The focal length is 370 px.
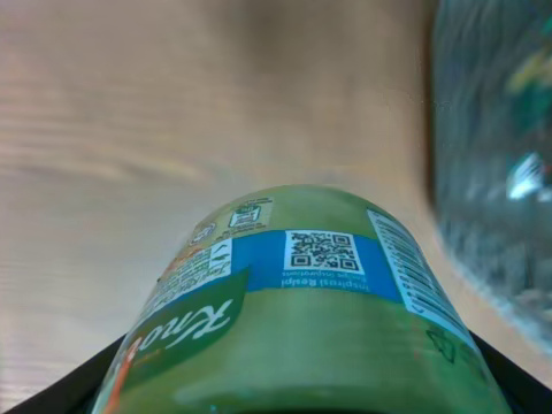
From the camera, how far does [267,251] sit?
75 millimetres

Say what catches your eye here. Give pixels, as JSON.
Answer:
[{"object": "green pot", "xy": [303, 301]}]

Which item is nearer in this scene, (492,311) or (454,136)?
(454,136)

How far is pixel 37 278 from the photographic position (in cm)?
28.9

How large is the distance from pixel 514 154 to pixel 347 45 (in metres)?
0.16

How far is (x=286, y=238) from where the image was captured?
77 millimetres

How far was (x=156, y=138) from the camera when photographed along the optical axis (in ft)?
0.91

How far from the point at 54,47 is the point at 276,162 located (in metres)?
0.17

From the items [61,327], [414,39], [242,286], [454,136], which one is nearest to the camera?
[242,286]

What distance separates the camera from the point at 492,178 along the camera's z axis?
0.567ft

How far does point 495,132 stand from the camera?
0.17m

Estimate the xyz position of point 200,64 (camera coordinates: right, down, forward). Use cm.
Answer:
(-5.3, -10.2, 27.3)

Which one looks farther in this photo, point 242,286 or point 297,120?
point 297,120

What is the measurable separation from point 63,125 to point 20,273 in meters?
0.11

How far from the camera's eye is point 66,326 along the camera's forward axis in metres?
0.29

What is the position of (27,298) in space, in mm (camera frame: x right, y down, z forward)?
(-184, 68, 290)

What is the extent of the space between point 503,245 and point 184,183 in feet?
0.69

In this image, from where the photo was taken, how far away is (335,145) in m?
0.28
